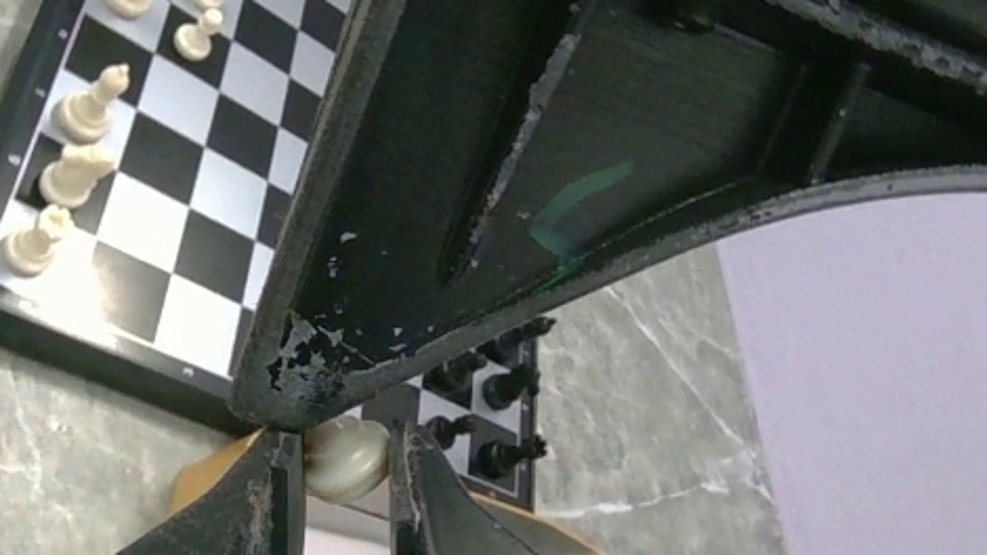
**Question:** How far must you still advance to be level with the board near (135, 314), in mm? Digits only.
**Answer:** 138

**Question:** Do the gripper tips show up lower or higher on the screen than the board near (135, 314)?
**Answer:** lower

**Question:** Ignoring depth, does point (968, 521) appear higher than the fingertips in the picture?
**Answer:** no

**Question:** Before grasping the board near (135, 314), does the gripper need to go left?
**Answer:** yes

